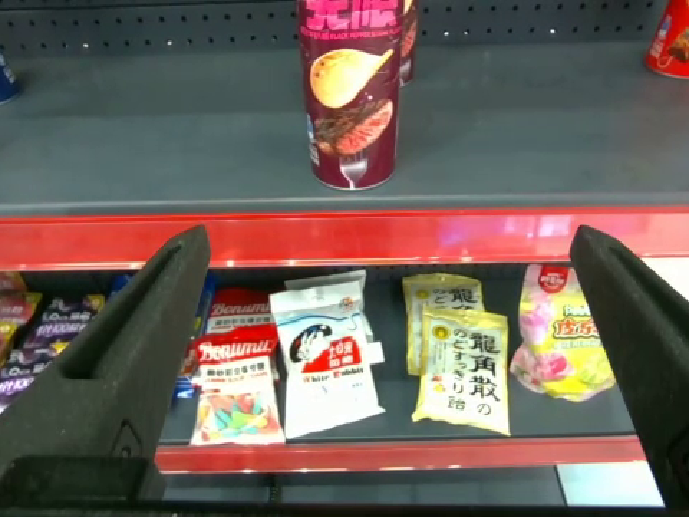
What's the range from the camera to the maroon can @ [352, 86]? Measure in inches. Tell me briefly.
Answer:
11.4 inches, roughly.
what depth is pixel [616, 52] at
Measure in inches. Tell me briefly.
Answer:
Close to 20.3 inches.
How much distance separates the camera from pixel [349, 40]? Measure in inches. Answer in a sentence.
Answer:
That's 10.7 inches.
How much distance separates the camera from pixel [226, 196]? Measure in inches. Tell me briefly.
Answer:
13.5 inches from the camera.
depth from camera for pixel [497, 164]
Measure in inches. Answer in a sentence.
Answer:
The camera is 14.3 inches from pixel [497, 164].
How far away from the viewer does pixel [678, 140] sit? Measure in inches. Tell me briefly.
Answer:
Around 15.4 inches.
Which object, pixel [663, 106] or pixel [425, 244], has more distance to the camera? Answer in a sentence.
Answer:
Pixel [663, 106] is farther.
